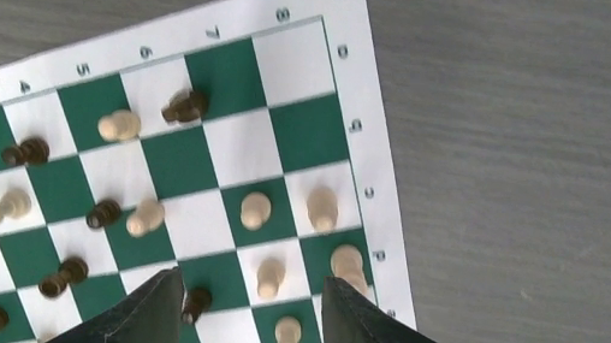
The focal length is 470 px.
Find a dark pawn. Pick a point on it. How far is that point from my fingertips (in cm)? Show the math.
Where the fingertips would meet: pixel (249, 283), depth: about 14.9 cm
Dark pawn: pixel (33, 152), depth: about 25.7 cm
Ahead = object depth - fingertip depth = 25.7 - 14.9 = 10.8 cm
Right of the fingertips: about -12.1 cm
Down from the fingertips: about -5.9 cm
Distance = sqrt(ahead^2 + right^2 + down^2) = sqrt(10.8^2 + (-12.1)^2 + (-5.9)^2) = 17.3 cm
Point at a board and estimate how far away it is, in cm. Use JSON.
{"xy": [278, 55], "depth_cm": 24.1}
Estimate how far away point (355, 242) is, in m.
0.266
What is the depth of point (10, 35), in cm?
25.4
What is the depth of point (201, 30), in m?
0.241
